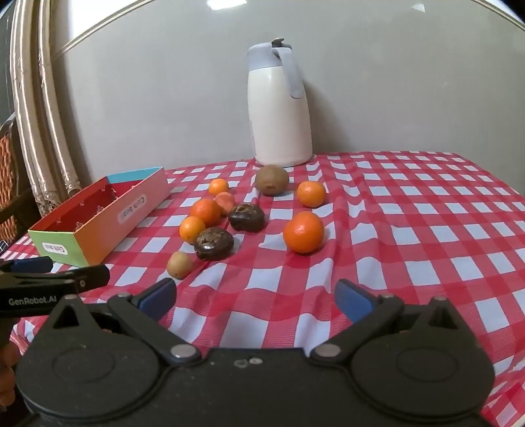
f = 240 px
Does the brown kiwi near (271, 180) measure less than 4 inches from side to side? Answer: Yes.
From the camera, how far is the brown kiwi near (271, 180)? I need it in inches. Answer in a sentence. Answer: The brown kiwi near (271, 180) sits about 13.8 inches away.
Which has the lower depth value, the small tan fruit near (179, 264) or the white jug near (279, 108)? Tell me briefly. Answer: Going with the small tan fruit.
